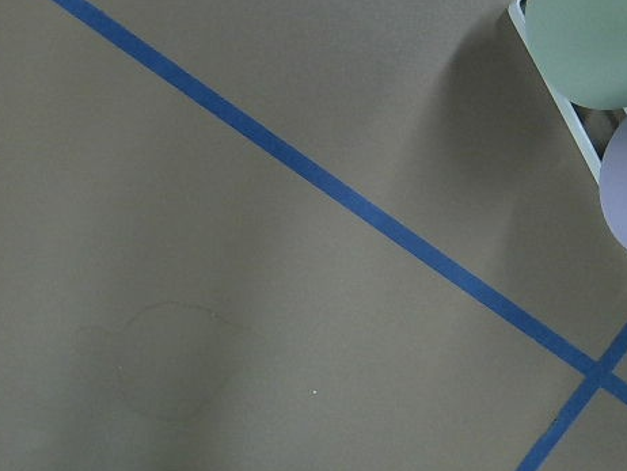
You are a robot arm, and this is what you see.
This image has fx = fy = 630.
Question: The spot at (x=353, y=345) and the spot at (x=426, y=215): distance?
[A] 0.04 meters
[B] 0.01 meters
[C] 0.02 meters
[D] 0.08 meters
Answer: [D] 0.08 meters

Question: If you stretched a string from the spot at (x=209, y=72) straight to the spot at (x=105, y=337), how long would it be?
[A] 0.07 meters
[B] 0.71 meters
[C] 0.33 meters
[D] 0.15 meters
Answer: [D] 0.15 meters

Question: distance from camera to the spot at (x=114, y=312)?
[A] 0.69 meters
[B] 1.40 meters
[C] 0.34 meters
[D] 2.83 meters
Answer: [C] 0.34 meters

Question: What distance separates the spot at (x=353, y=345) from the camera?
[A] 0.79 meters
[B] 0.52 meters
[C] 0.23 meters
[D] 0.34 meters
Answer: [D] 0.34 meters

